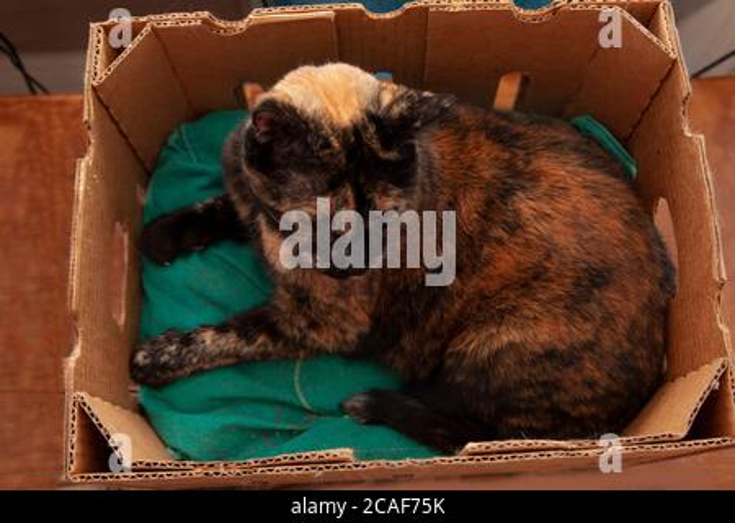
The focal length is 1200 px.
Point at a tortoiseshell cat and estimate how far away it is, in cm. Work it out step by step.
Pixel: (505, 295)
Edge pixels: (147, 226), (662, 329)
Apparent size = √((662 − 147)² + (329 − 226)²) = 525 px
Actual size ≈ 36.0 cm
Distance = focal length × actual size / apparent size = 1200 × 36.0 / 525 = 82.3 cm
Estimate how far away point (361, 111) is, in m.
0.75
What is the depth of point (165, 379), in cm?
91.0
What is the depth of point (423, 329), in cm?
87.2
